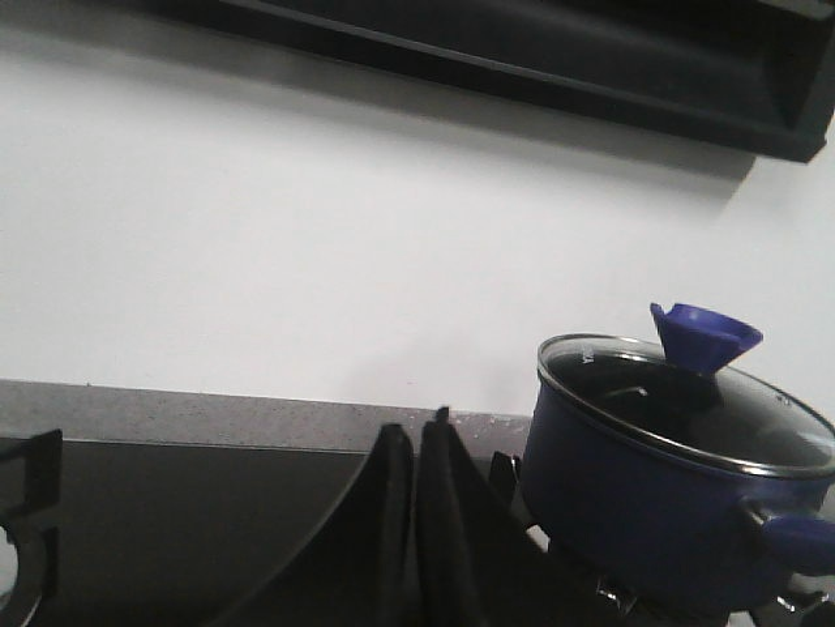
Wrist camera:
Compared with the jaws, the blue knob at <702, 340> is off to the right.
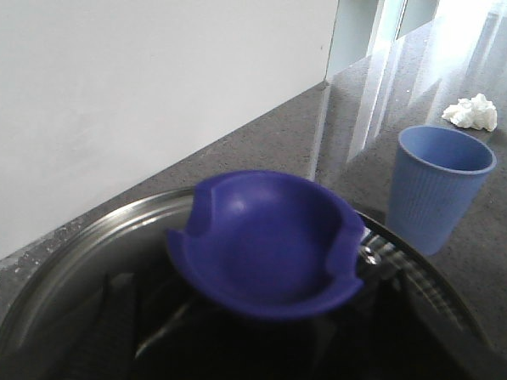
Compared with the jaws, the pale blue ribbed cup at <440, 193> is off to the right.
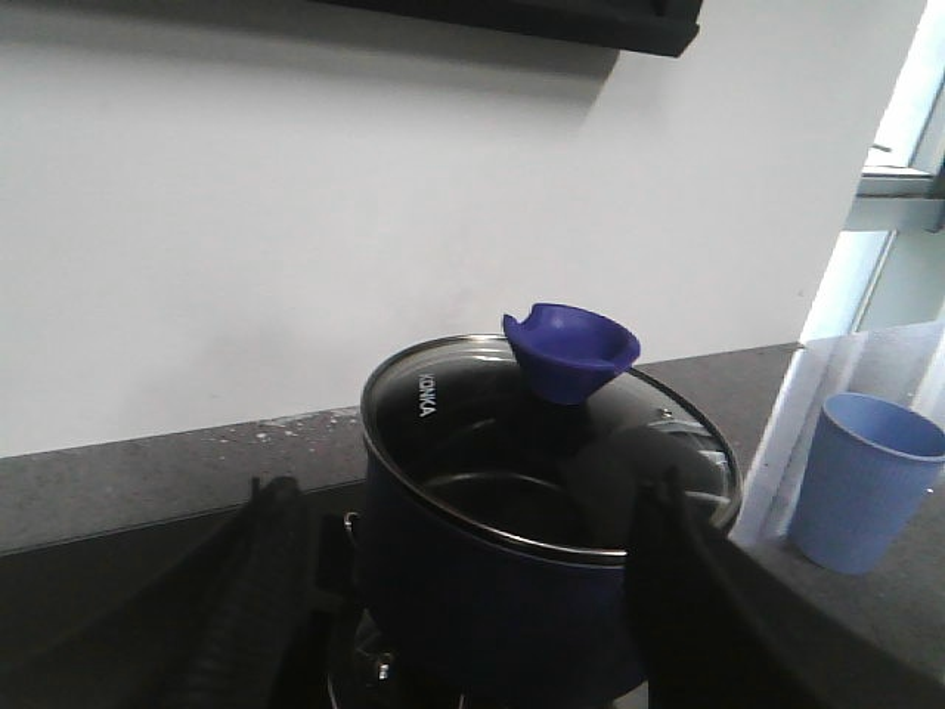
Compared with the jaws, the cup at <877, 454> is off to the right.
